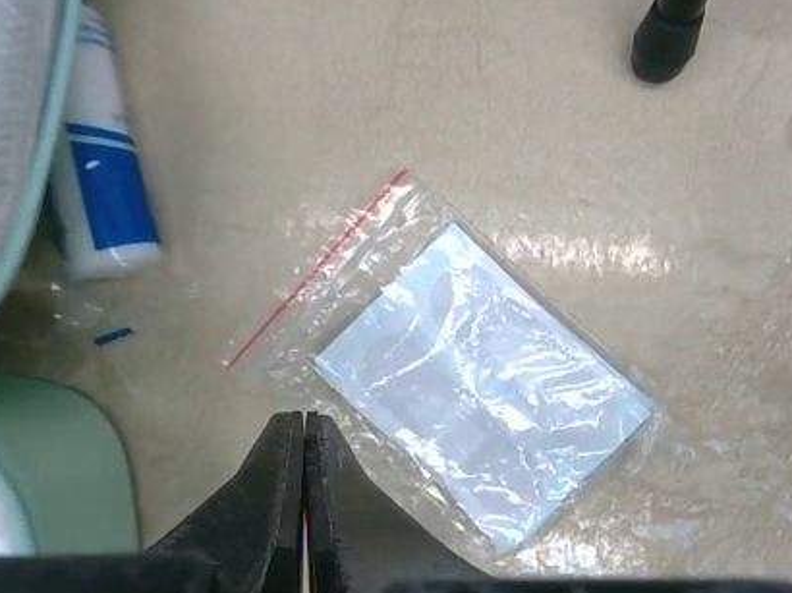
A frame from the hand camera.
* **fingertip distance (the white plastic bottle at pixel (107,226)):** 11.6 cm.
